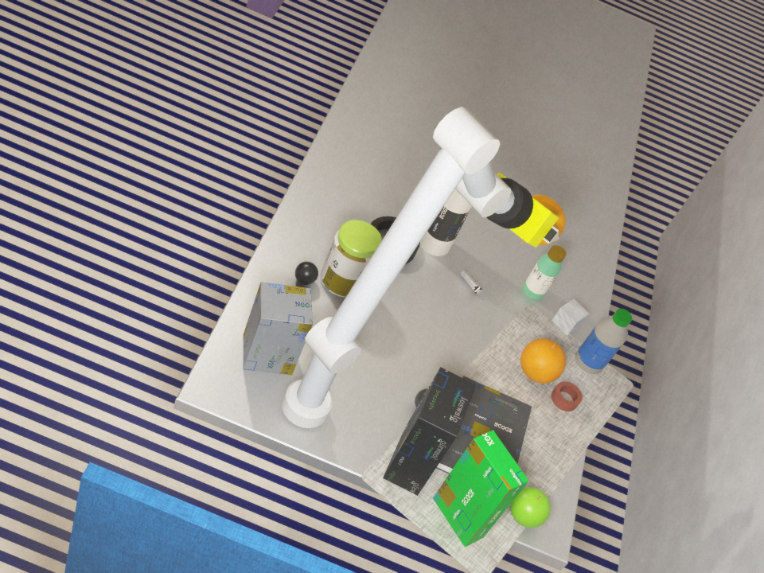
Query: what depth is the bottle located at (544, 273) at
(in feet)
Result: 6.2
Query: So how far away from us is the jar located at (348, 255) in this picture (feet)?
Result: 5.6
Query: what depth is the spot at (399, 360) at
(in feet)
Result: 5.7
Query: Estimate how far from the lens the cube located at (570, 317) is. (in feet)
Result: 6.1
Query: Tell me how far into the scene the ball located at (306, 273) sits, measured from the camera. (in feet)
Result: 5.8
